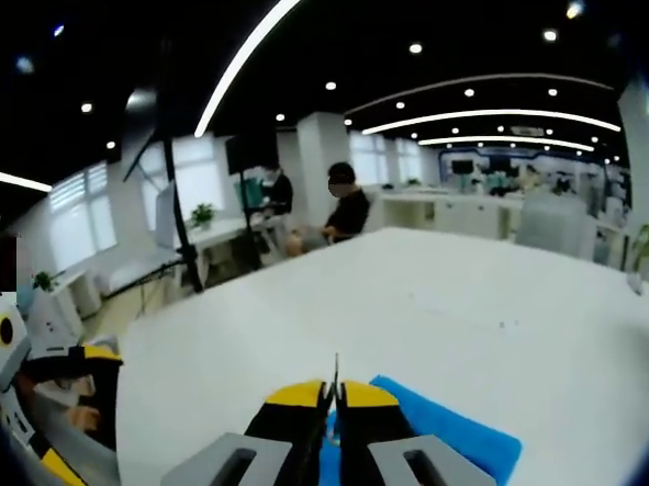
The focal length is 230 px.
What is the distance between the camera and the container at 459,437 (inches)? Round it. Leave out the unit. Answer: 5
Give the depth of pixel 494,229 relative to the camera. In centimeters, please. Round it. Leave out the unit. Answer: 189
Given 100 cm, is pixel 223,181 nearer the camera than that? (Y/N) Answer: N
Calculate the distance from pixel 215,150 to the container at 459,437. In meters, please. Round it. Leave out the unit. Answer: 4.18
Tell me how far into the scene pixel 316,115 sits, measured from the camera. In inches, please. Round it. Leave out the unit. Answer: 124
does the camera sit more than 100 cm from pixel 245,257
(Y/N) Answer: Y
